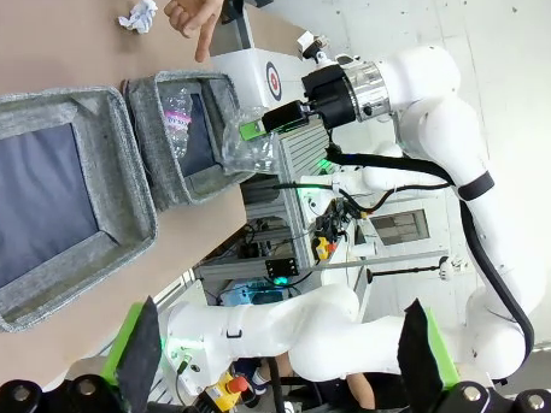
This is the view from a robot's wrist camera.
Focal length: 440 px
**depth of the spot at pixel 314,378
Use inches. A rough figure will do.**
29 inches or so.

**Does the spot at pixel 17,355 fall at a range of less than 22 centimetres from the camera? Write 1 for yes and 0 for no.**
0

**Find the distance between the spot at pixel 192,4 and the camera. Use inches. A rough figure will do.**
Roughly 25 inches from the viewpoint.

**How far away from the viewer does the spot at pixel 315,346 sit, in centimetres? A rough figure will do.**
74 centimetres from the camera.

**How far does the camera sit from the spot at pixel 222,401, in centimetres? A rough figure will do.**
Approximately 98 centimetres.

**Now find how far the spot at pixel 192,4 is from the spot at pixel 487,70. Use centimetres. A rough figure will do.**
About 229 centimetres.

